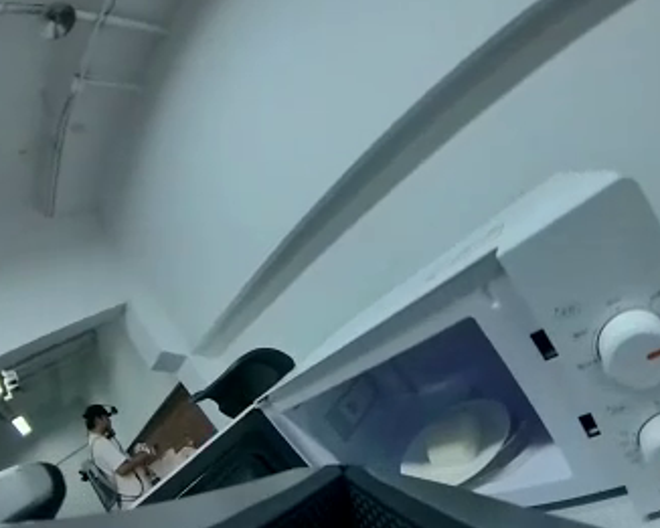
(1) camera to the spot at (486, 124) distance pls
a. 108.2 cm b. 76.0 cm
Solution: a
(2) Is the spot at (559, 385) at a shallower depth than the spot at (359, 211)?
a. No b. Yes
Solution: b
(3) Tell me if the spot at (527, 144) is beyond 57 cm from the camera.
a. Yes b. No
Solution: a
